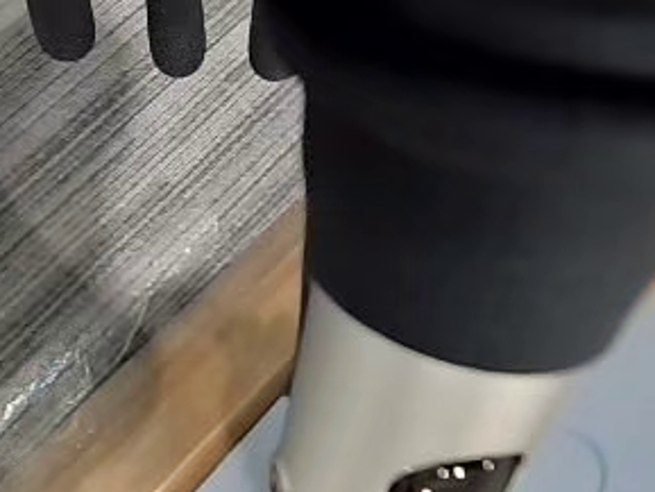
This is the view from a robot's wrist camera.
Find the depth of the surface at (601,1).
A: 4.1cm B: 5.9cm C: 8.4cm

B

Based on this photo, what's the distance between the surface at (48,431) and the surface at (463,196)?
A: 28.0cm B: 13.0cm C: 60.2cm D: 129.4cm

C

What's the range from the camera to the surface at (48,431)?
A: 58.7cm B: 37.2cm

A

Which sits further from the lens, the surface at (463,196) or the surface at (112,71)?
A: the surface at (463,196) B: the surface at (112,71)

B

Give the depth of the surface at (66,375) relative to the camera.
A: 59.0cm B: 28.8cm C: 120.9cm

A

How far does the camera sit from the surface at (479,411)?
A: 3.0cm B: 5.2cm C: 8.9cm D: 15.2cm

C

